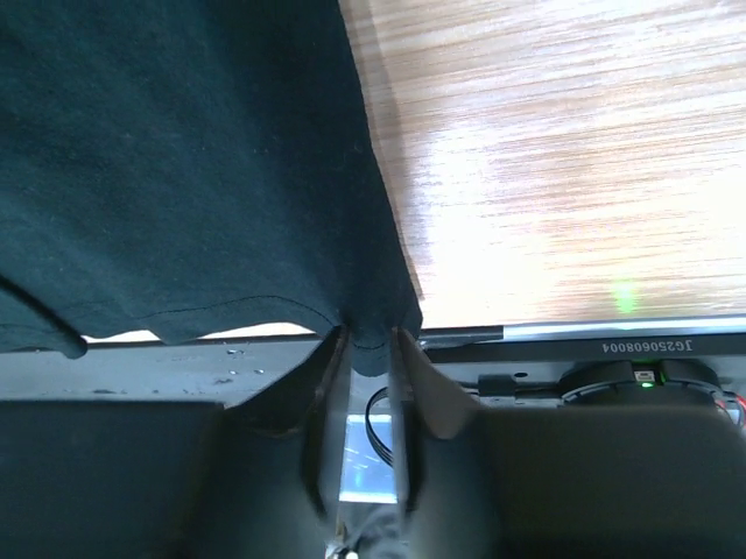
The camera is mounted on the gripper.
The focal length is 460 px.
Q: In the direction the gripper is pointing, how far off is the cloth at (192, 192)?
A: 1.8 centimetres.
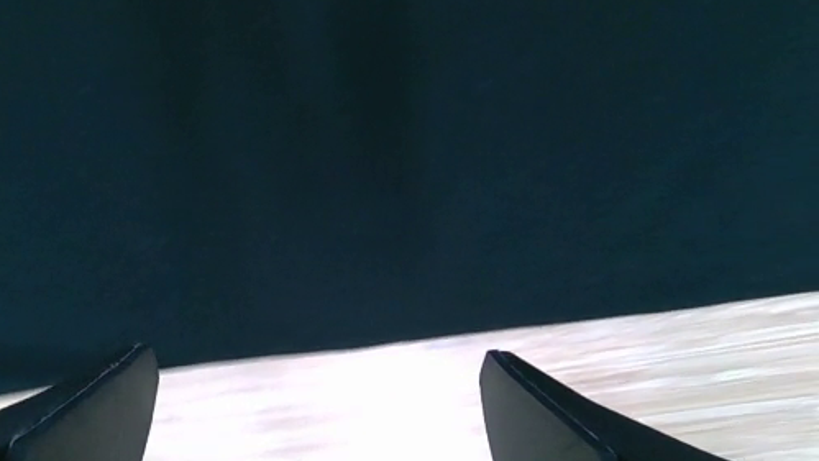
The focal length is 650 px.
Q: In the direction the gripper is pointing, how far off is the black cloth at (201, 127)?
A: 8.0 centimetres.
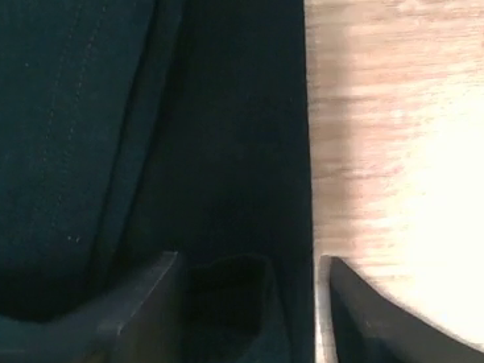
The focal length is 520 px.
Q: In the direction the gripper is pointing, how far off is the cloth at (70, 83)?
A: 4.8 centimetres.
